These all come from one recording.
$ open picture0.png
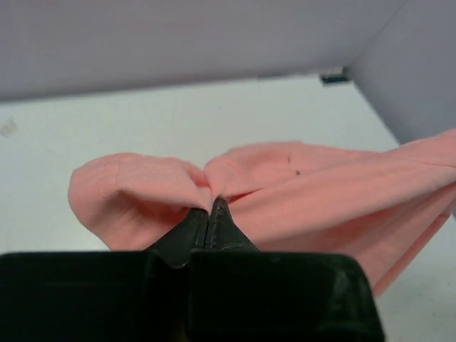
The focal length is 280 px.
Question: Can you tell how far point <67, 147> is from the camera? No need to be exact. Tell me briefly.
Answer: Point <67, 147> appears at a camera distance of 18 in.

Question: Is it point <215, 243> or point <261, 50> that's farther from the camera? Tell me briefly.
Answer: Between point <215, 243> and point <261, 50>, the one lying at greater depth is point <261, 50>.

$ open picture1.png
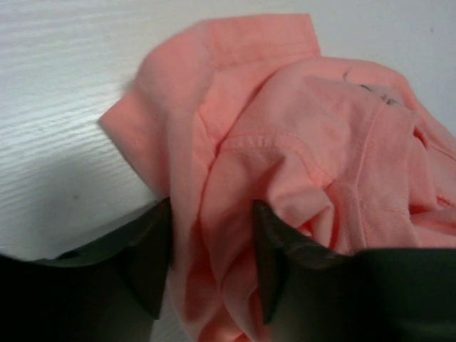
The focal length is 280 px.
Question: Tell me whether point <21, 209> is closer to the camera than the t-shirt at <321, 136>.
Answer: yes

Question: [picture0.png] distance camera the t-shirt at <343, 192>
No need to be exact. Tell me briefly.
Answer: The t-shirt at <343, 192> appears at a camera distance of 7 in.

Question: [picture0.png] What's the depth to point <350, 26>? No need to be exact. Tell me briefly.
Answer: Measured from the camera, point <350, 26> is 27 in away.

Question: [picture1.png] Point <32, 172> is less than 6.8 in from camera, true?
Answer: yes

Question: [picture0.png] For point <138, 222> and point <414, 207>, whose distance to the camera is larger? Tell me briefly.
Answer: Looking at point <138, 222> and point <414, 207>, the one further back is point <414, 207>.

